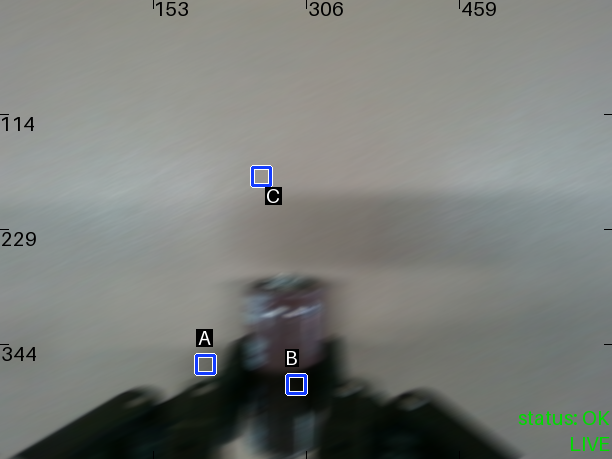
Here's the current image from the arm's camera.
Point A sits 0.159 m from the camera.
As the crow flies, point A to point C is 0.084 m.
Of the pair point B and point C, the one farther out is point C.
